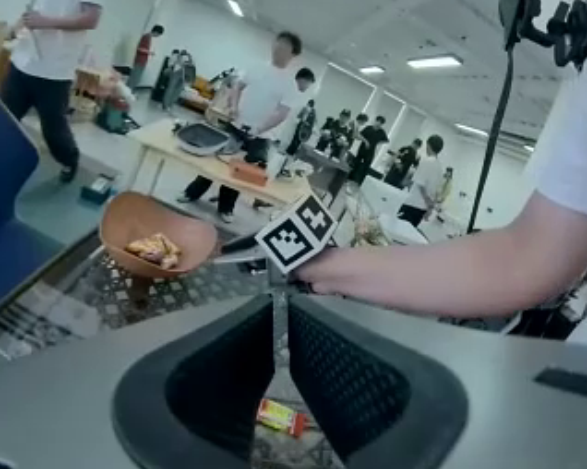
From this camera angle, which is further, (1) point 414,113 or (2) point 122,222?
(1) point 414,113

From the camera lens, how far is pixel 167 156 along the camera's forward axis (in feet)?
5.481

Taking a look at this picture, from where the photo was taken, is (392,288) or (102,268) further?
(102,268)

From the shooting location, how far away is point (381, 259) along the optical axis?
370mm

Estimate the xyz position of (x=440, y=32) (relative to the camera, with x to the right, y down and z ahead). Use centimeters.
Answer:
(182.5, -229.9, 254.2)

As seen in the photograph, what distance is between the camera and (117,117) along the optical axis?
121.52 inches

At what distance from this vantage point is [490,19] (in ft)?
6.090

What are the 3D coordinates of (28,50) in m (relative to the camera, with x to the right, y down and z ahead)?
(-1.291, -0.791, 0.814)

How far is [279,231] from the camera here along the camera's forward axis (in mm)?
361

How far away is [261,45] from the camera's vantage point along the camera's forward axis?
4.169 meters

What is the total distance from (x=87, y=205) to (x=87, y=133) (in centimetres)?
197.5

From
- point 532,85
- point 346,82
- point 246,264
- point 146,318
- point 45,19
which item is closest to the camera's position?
point 246,264

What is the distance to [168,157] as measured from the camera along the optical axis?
66.01 inches

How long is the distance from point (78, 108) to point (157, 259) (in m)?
3.883

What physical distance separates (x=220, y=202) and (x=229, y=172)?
3.457 feet

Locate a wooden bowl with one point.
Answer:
[128, 229]

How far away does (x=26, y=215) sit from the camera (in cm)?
119.8

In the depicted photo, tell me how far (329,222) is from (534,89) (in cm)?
419.7
